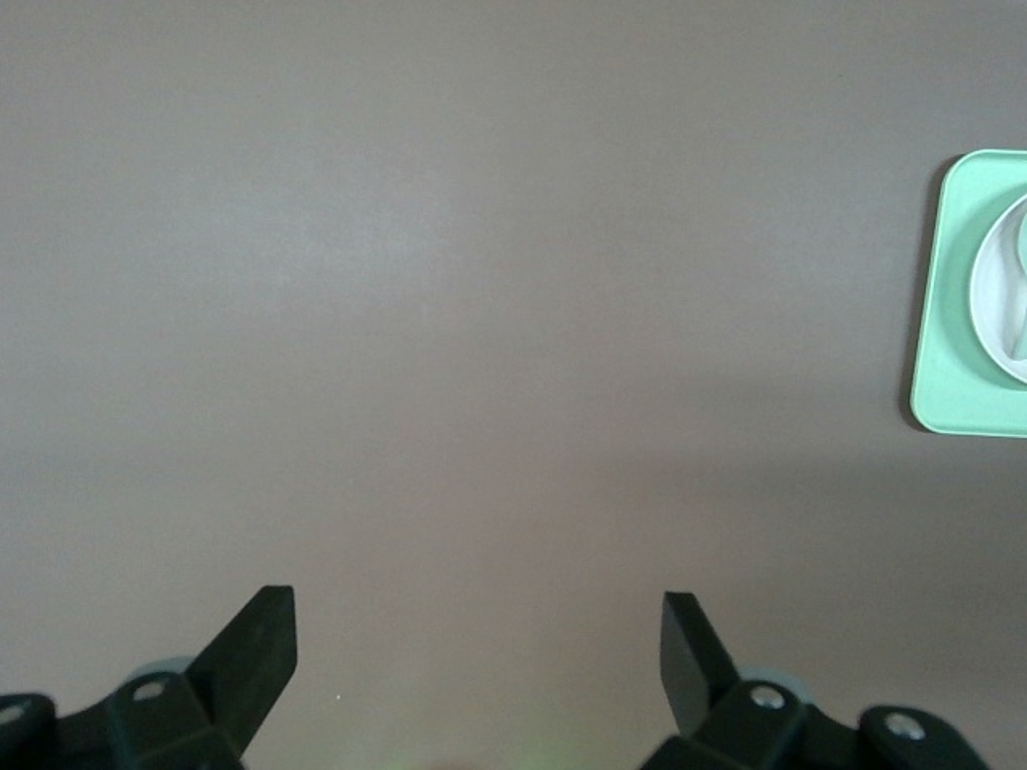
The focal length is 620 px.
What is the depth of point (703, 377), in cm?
61.2
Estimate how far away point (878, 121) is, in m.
0.574
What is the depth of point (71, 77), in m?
0.590
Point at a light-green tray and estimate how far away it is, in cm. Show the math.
Location: (965, 397)
Edge pixels: (969, 154), (969, 433)
Apparent size = 433 − 154 = 279 px
True size ≈ 26.4 cm
Depth = focal length × true size ÷ apparent size = 620 × 26.4 ÷ 279 = 58.7 cm
